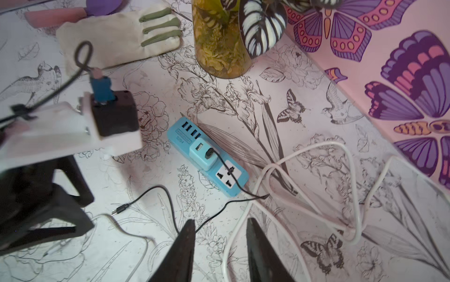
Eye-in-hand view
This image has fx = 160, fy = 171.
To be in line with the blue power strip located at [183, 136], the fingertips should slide 6.8 centimeters left.
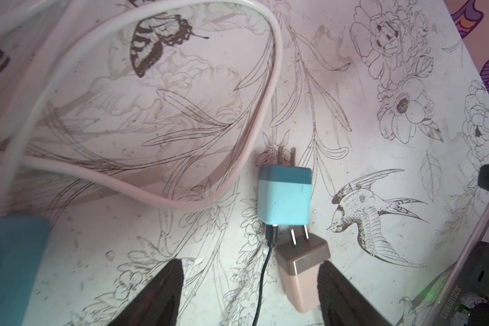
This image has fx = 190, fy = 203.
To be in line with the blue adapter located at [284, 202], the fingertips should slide 2.6 centimeters right.
